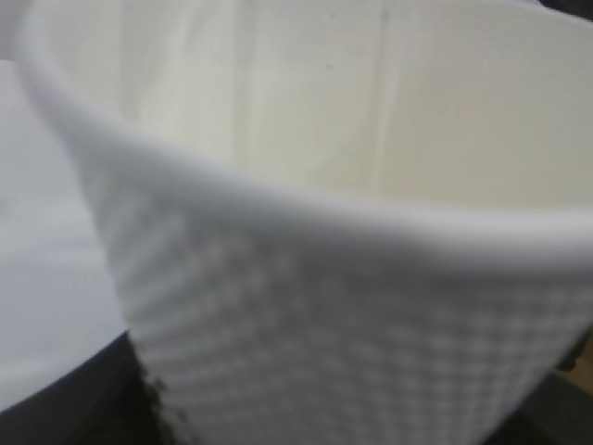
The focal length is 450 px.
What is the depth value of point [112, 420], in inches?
2.7 in

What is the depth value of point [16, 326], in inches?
8.2 in

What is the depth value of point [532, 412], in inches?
2.7 in

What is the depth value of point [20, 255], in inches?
9.5 in

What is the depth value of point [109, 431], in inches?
2.7 in

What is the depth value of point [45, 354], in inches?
7.9 in

